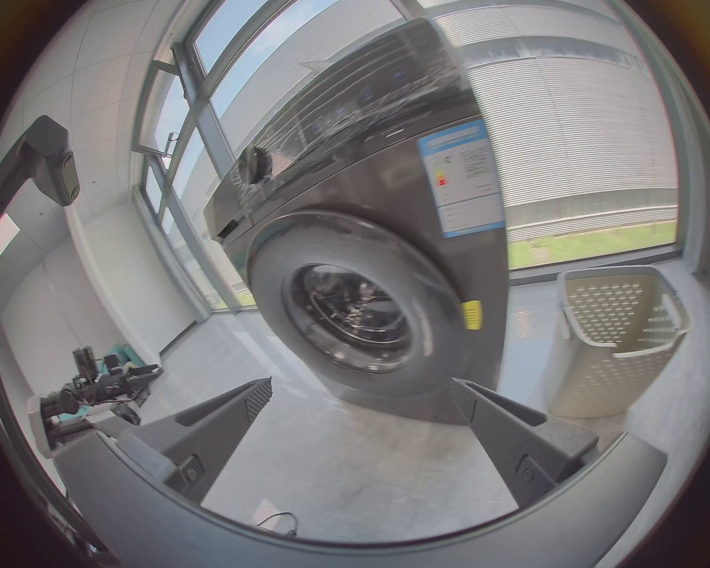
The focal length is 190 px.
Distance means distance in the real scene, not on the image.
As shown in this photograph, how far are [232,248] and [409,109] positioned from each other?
0.457 metres

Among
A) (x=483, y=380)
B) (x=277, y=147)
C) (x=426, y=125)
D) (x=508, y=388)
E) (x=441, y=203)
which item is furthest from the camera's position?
(x=508, y=388)

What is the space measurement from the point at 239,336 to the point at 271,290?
176.9cm

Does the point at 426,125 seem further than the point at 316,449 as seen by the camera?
No

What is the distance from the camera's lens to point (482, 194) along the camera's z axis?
16.1 cm

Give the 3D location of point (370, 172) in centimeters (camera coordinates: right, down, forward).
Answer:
(1.7, -12.5, 19.6)

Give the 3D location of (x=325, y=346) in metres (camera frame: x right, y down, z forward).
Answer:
(-0.080, 0.171, 0.504)

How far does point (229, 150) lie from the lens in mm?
1118

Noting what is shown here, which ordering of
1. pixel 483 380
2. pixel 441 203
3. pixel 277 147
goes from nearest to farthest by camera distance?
pixel 441 203
pixel 277 147
pixel 483 380

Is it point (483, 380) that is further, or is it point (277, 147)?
point (483, 380)

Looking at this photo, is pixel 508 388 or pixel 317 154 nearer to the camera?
pixel 317 154

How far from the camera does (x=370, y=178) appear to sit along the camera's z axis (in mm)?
201

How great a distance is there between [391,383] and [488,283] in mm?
343

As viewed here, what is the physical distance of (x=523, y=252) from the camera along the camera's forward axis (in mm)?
776

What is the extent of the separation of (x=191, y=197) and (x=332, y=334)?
2.292 meters

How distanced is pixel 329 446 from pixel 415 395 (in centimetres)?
42.7

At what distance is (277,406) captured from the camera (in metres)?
0.822

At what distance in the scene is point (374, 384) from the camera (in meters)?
0.468

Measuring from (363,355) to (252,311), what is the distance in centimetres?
227.8

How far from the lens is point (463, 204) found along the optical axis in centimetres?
17.5

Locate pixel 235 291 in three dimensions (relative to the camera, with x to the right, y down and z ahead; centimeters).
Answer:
(-161.1, 10.9, 231.0)

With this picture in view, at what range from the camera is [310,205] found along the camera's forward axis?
25.7 cm

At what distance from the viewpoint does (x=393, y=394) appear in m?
0.448
